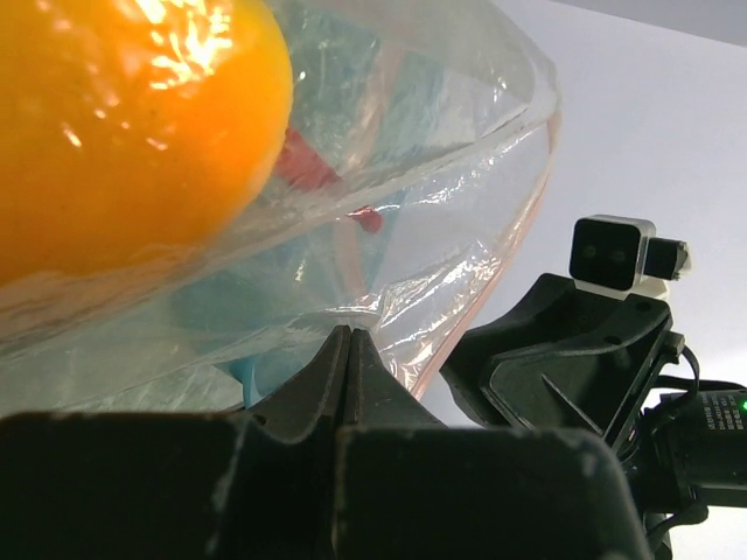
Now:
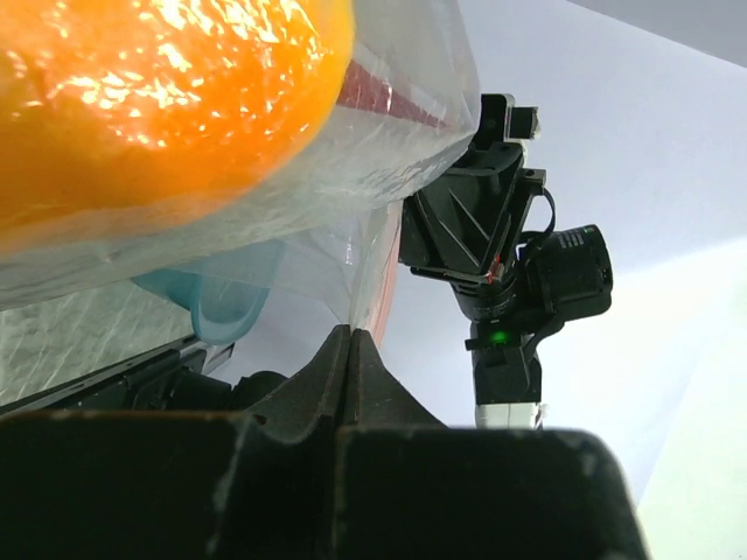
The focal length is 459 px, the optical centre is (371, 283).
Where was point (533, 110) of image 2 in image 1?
moved
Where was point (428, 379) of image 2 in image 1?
hidden
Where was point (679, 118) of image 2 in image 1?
out of view
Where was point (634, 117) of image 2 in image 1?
out of view
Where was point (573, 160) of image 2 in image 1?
[698, 209]
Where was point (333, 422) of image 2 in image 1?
on the gripper
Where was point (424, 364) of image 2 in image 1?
hidden
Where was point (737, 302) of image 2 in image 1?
out of view
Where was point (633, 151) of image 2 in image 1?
out of view
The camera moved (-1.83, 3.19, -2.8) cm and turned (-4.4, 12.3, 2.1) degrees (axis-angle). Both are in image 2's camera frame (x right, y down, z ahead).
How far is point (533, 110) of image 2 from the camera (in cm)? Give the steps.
Match in image 1: it moved, so can't triangulate
Depth by eye ≈ 33.7 cm
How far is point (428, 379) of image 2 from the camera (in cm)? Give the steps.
Match in image 1: hidden, so can't triangulate
Depth by eye ≈ 81.8 cm
